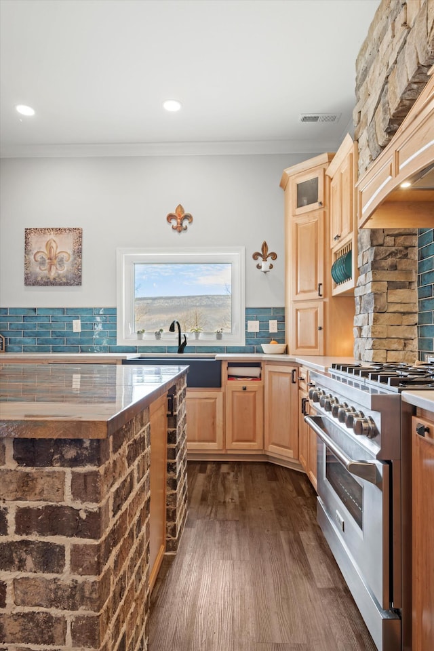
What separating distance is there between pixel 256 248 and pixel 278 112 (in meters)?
1.20

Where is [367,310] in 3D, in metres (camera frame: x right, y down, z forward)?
(0.91, -0.09, 2.56)

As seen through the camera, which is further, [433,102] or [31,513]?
[433,102]

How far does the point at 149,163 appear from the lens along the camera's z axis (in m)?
4.20

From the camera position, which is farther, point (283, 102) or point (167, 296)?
point (167, 296)

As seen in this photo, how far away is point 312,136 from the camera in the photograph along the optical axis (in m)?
3.95

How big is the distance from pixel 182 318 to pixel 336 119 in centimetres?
228

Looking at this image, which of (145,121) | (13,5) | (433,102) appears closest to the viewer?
(433,102)

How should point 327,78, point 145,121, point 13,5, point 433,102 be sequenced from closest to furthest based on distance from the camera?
point 433,102
point 13,5
point 327,78
point 145,121

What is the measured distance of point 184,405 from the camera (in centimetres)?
237

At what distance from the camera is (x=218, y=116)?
359 centimetres

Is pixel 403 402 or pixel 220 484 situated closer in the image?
pixel 403 402

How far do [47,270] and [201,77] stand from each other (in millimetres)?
2337

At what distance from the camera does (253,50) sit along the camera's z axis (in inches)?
109

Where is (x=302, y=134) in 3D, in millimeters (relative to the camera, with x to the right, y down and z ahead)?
(794, -1767, 3914)

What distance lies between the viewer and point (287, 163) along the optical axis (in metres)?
4.11

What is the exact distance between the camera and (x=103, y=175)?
423 cm

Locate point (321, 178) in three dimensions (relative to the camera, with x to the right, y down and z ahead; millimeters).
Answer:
(857, -1206, 3457)

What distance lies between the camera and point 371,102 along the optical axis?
235 centimetres

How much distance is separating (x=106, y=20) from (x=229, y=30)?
74 cm

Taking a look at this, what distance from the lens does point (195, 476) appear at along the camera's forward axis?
10.5ft

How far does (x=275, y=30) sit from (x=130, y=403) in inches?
104

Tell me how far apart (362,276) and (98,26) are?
222 cm
